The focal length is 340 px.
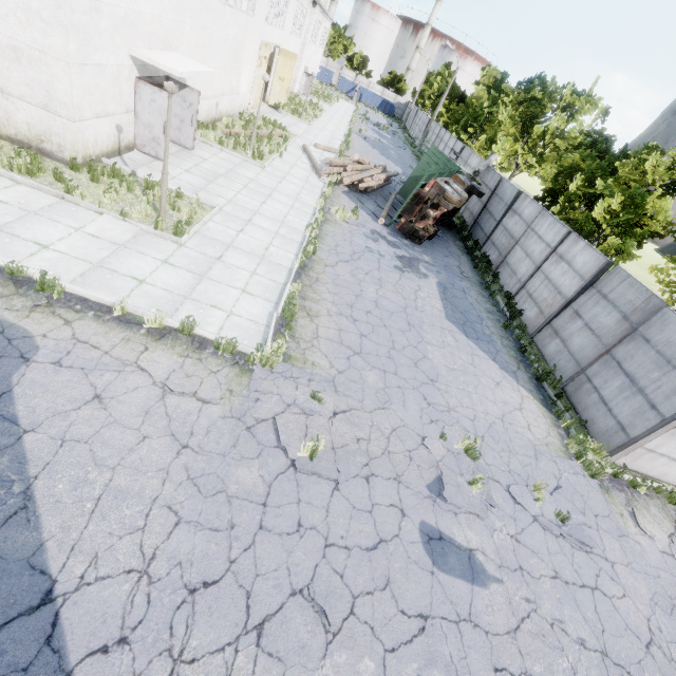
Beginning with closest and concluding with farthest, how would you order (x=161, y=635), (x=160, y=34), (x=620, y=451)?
(x=161, y=635) < (x=620, y=451) < (x=160, y=34)

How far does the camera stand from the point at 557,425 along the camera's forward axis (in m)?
9.84

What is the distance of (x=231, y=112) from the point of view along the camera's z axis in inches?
811

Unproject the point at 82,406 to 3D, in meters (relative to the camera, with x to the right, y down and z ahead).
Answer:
(-3.90, 1.04, 5.17)

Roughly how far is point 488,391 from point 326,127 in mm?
30526

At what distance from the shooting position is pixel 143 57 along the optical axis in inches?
403

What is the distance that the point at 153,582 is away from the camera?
402 cm

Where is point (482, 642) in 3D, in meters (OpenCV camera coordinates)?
(2.10, 4.43, 4.91)

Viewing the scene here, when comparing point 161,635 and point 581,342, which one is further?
point 581,342

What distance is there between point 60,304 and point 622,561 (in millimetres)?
12348

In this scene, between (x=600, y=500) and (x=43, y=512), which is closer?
(x=43, y=512)

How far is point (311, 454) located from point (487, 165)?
2324 centimetres

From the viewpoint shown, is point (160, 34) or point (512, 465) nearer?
point (512, 465)

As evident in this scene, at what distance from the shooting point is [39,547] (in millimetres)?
3867

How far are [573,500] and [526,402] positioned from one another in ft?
9.73

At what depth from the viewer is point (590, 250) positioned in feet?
40.8

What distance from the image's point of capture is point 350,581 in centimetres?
484

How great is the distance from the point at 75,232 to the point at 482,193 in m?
19.5

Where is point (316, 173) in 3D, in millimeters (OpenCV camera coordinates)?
(-1210, -9180, 18891)

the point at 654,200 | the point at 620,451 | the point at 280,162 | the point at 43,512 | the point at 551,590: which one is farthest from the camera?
the point at 280,162

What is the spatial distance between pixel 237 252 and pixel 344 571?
8350mm

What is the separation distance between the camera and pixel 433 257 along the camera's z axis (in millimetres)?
16406

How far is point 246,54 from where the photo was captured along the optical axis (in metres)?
19.6
